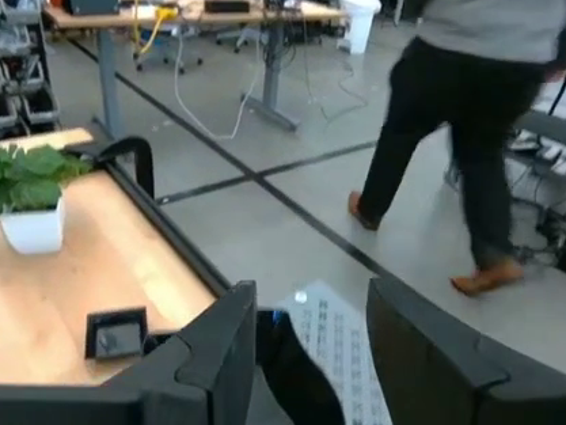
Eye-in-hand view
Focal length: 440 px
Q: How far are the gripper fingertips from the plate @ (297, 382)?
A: 146 millimetres
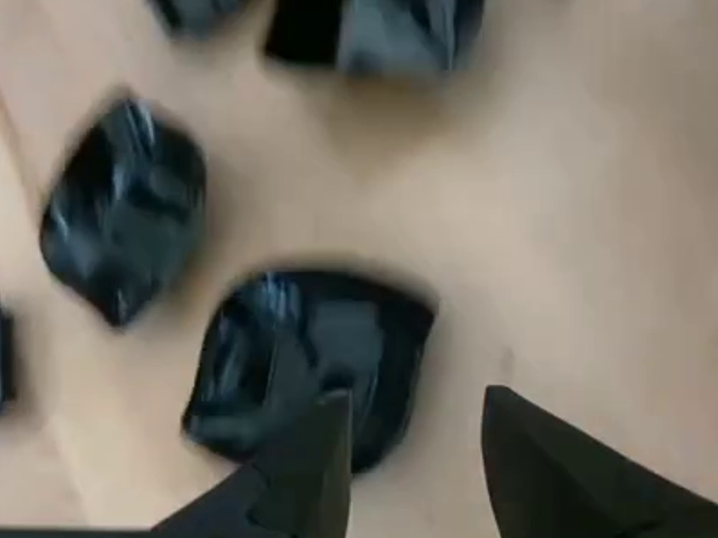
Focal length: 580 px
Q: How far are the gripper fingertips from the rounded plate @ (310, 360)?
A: 114 millimetres
